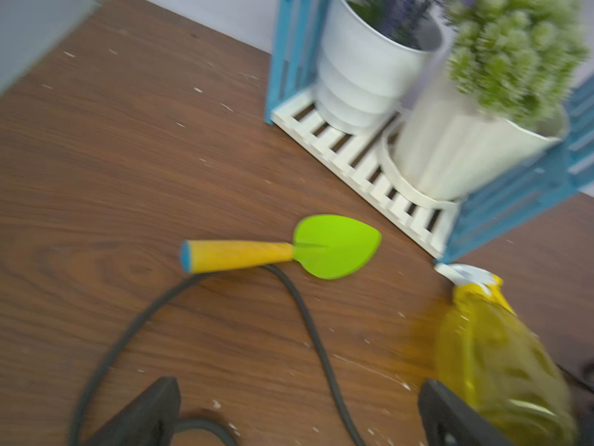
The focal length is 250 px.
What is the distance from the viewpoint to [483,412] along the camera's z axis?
187mm

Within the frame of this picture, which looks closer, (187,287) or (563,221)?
(187,287)

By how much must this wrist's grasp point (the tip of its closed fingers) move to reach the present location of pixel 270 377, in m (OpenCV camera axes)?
(-0.023, 0.068, 0.117)

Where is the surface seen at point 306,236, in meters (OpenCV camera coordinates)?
(0.011, 0.016, 0.286)

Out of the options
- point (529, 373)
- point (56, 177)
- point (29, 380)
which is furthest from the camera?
point (56, 177)

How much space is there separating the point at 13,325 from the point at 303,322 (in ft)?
0.732

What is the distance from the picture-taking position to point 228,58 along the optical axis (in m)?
0.412

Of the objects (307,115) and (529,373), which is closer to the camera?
(529,373)

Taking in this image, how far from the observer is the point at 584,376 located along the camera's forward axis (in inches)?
11.90

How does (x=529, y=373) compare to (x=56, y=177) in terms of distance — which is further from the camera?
(x=56, y=177)

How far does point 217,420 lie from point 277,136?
309 mm

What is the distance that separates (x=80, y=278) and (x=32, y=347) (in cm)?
5.1

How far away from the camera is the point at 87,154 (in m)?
0.264

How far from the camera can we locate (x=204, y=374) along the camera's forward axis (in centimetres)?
19.5

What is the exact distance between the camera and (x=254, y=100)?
0.383 metres

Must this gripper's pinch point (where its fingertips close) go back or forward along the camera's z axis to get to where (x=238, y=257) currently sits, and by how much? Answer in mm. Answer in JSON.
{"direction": "forward", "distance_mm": 122}

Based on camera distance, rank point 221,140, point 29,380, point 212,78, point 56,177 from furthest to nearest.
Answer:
point 212,78 > point 221,140 > point 56,177 > point 29,380

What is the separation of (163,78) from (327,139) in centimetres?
23.8

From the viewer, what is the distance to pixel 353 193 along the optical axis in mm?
338

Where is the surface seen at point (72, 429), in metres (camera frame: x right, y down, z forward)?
(-0.148, 0.127, 0.154)

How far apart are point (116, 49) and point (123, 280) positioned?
0.316 meters

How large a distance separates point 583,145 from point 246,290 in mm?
340

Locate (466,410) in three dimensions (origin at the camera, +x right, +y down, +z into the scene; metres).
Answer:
(0.050, 0.052, 0.071)

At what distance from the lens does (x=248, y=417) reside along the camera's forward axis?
18.9 centimetres

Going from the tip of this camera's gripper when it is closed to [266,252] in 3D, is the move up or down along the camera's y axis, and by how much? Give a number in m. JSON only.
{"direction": "up", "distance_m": 0.029}

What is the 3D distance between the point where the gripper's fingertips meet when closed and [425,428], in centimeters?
4.7

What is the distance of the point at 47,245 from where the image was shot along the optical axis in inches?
8.20
